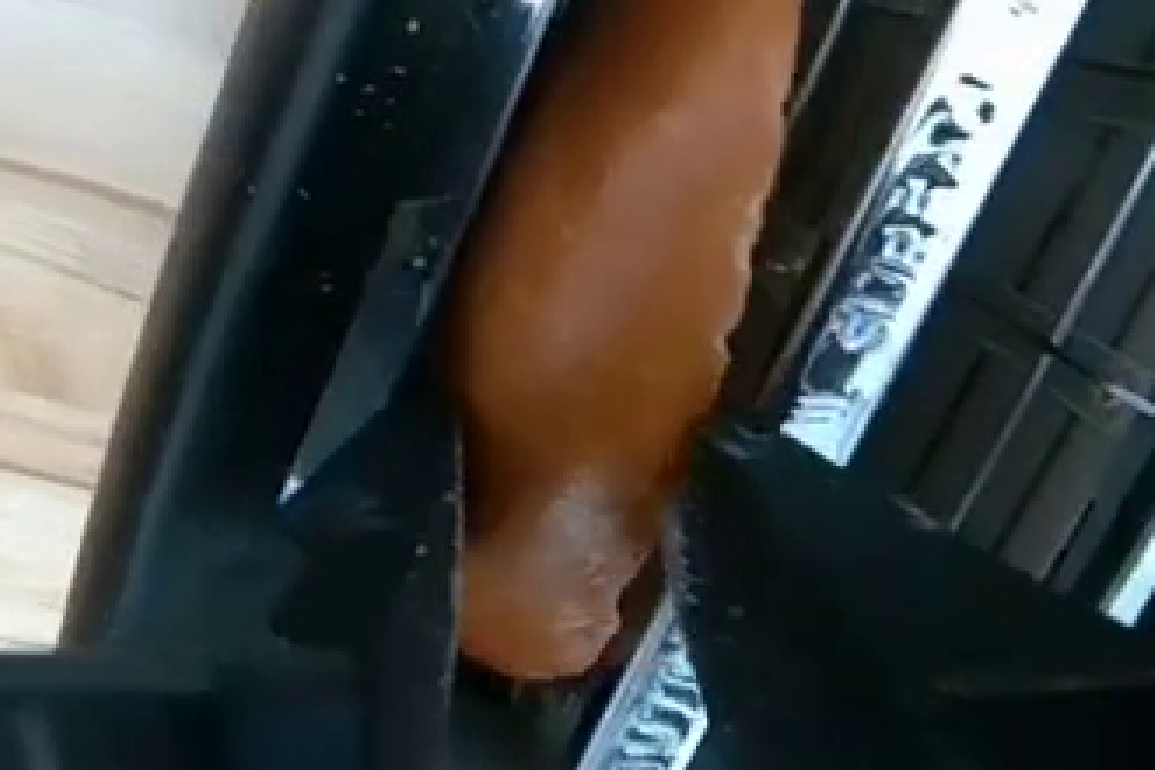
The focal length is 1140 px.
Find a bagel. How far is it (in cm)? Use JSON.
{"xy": [614, 281], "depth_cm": 9.3}
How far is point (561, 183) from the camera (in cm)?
9.3
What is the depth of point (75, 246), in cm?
25.1
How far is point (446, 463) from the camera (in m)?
0.09
